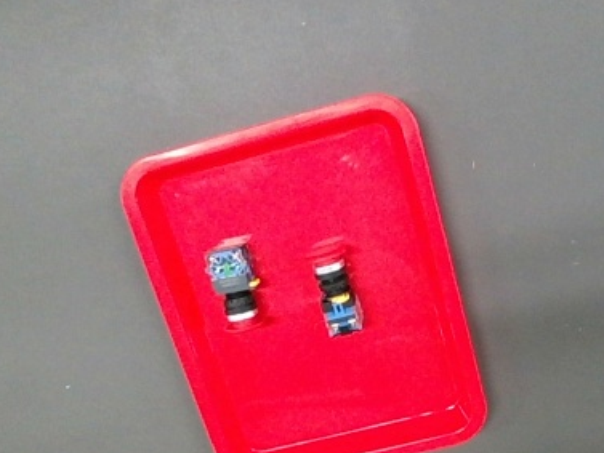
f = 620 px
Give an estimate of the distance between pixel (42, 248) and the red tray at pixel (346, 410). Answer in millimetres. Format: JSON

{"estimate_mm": 329}

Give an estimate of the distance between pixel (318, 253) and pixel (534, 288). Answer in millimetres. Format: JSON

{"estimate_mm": 205}

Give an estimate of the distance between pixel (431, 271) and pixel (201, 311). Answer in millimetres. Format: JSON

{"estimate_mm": 224}

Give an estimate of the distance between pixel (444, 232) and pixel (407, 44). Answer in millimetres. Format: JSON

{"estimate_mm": 165}

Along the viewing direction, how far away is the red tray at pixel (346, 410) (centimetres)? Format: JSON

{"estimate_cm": 60.8}

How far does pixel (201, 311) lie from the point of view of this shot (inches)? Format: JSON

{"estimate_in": 24.0}

